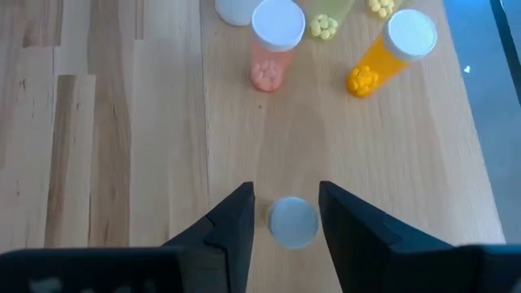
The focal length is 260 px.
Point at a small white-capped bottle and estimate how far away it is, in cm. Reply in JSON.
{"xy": [294, 221], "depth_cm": 10.1}
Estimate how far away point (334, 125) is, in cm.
18.8
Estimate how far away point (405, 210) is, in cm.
17.9
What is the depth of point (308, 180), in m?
0.18
